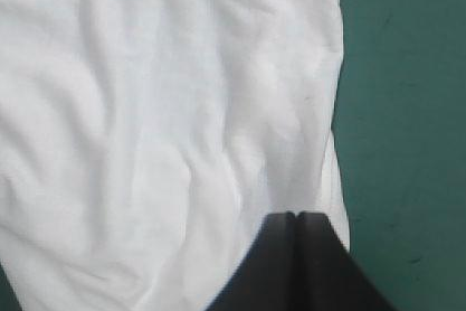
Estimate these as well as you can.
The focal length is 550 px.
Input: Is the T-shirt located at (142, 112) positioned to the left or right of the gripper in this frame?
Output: left
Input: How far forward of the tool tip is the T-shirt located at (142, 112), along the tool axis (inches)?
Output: about 8.7 in
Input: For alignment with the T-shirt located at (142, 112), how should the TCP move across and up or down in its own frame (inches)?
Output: left 3.6 in; down 2.1 in
